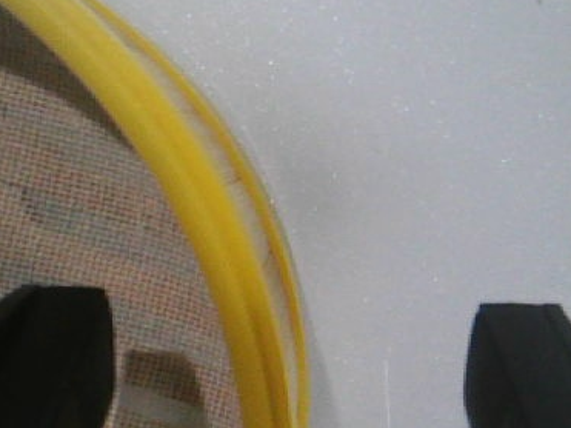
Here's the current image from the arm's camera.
Checking: how far is the spot at pixel column 457, row 157 from my camera right now? No need to be exact. Reply in plain English.
The distance between the lens and the spot at pixel column 457, row 157 is 18 cm.

So how far away from us is the spot at pixel column 233, row 2 in this picture? No need to be exact. Reply in plain English.
From the viewpoint of this photo, the spot at pixel column 233, row 2 is 19 cm away.

what depth is the spot at pixel column 550, row 284 at
No need to be exact. Reply in plain English.
The distance from the camera to the spot at pixel column 550, row 284 is 19 cm.

